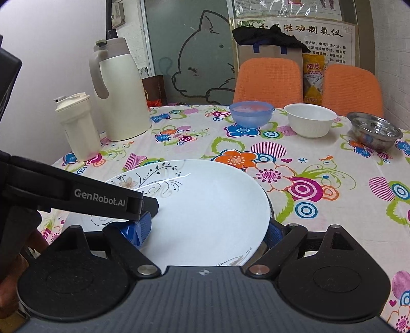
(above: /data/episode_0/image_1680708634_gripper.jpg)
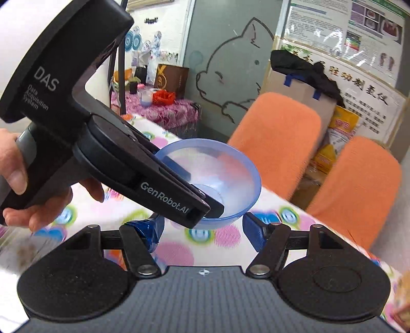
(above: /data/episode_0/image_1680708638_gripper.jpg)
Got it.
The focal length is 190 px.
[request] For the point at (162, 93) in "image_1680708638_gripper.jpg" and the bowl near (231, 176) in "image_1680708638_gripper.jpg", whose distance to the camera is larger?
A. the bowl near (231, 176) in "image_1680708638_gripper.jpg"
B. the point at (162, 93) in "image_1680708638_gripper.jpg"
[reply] B
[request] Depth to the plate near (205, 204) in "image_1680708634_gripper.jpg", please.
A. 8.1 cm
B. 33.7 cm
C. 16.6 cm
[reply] C
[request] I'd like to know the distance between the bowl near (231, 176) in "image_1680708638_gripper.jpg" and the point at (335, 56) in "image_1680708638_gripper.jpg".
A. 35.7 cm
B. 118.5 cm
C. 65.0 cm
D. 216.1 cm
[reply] B
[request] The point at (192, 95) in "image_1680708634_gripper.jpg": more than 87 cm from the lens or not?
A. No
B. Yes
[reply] B
